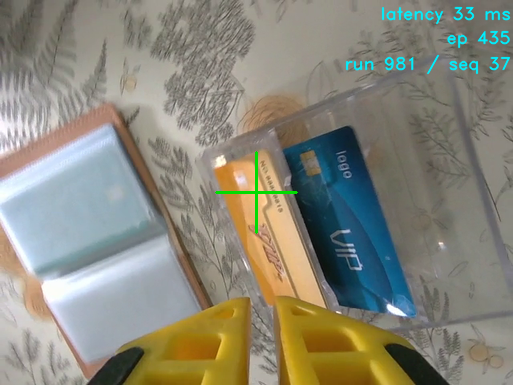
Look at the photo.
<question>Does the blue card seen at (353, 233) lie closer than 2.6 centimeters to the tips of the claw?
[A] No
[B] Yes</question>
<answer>[A]</answer>
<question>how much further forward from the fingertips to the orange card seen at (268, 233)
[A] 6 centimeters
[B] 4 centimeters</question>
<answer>[A]</answer>
